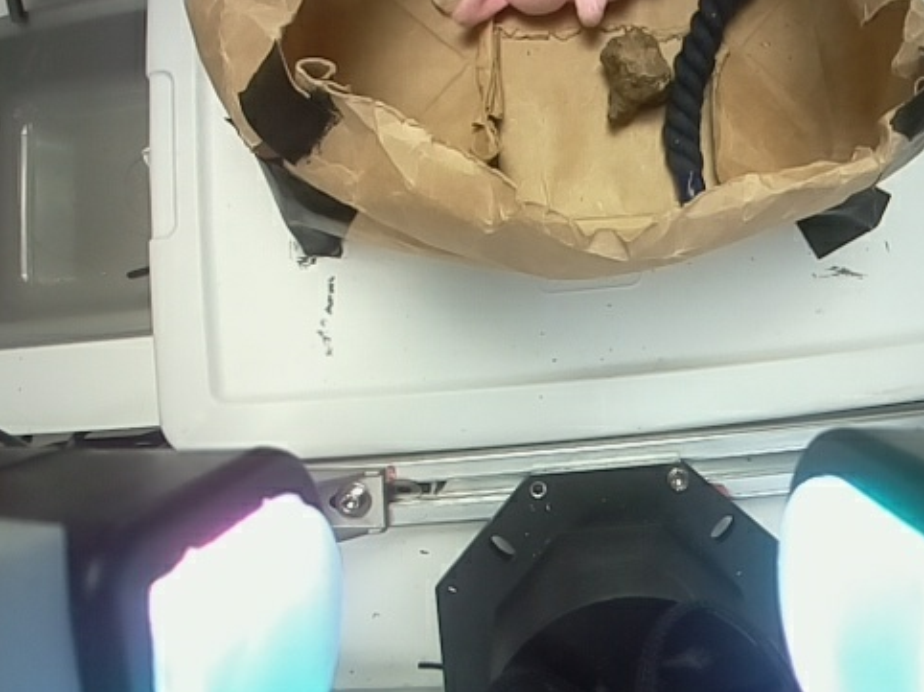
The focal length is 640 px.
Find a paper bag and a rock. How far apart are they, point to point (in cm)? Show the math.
Paper bag: at (445, 98), depth ≈ 29.4 cm
Rock: at (637, 75), depth ≈ 27.0 cm
Offset across the image ≈ 8.5 cm
Depth offset = 29.4 − 27.0 = 2.4 cm
Distance = √(offset across the image² + depth offset²) = √(8.5² + 2.4²) = 8.8 cm
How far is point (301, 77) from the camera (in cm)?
16.7
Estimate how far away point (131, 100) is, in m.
0.31
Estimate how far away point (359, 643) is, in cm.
28.1
